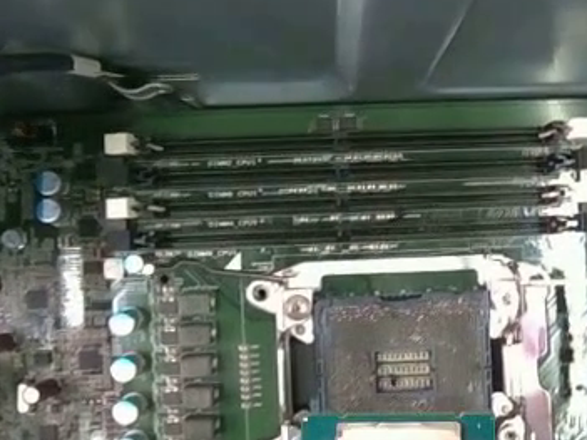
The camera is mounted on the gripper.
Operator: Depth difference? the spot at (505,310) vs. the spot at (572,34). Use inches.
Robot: about 2.1 inches
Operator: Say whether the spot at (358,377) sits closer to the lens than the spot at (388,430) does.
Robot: nope
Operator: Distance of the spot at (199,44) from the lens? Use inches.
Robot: about 6.8 inches
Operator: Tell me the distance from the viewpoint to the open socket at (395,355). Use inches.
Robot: about 8.7 inches
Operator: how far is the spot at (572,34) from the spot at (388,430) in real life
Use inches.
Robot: about 4.2 inches
